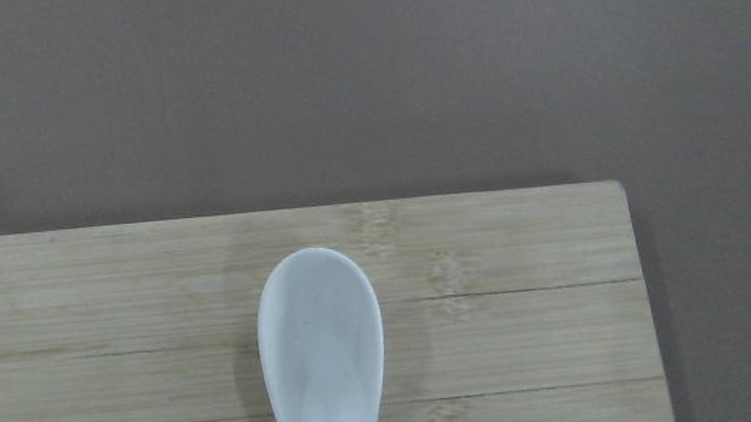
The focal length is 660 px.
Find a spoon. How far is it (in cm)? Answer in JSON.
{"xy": [319, 319], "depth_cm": 19.1}
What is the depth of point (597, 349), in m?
0.207
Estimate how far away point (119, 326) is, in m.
0.208
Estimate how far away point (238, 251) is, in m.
0.214
